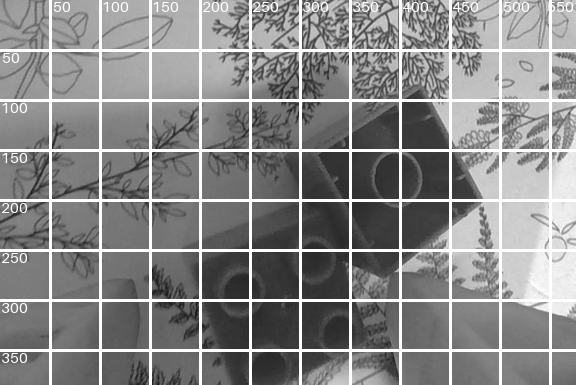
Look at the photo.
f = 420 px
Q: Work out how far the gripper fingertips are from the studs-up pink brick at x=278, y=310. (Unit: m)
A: My estimate: 0.010 meters.
